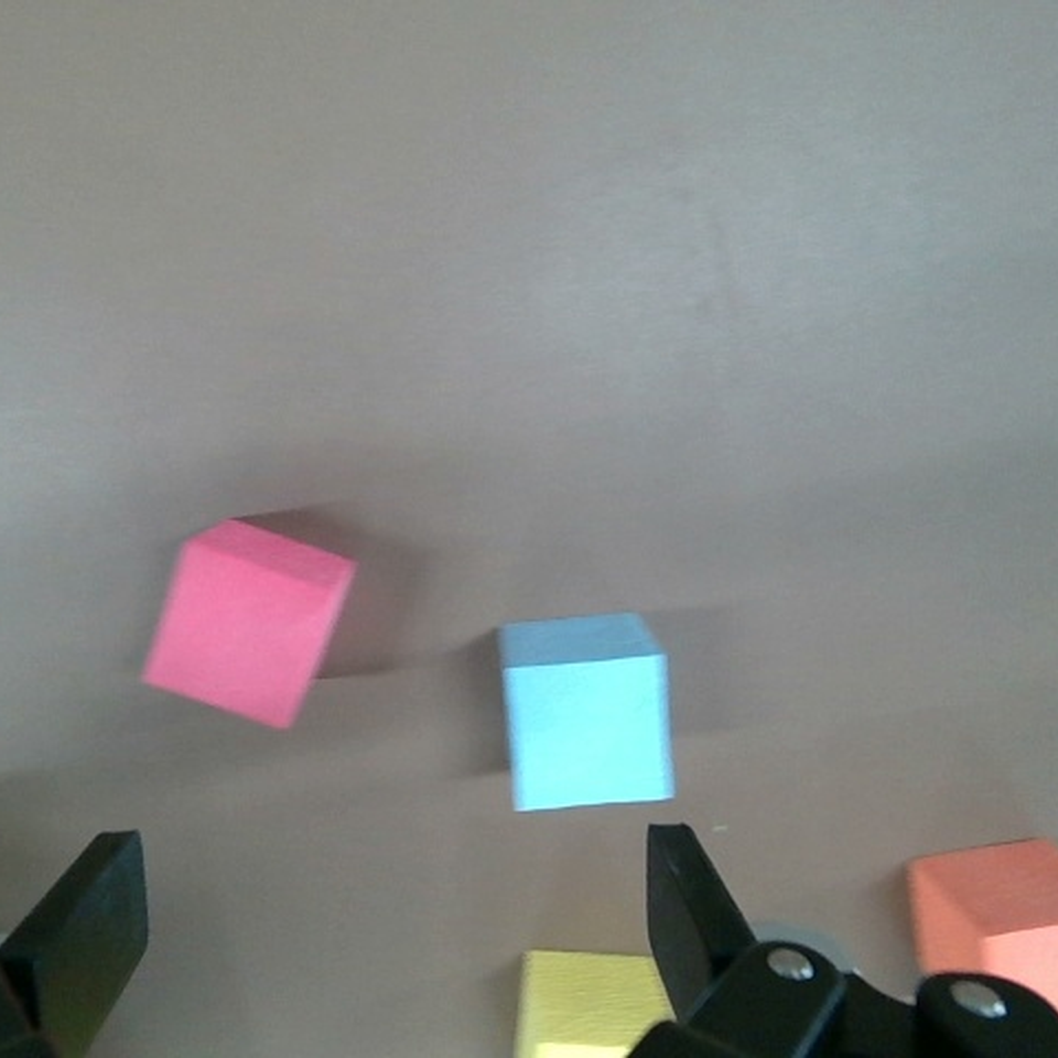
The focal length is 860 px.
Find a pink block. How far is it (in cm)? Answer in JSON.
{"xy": [254, 600], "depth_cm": 32.4}
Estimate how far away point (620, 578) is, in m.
0.379
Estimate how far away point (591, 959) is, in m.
0.403
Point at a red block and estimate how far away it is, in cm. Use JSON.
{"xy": [1017, 913], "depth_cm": 35.2}
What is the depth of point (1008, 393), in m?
0.360
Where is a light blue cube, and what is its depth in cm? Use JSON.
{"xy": [587, 677], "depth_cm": 32.7}
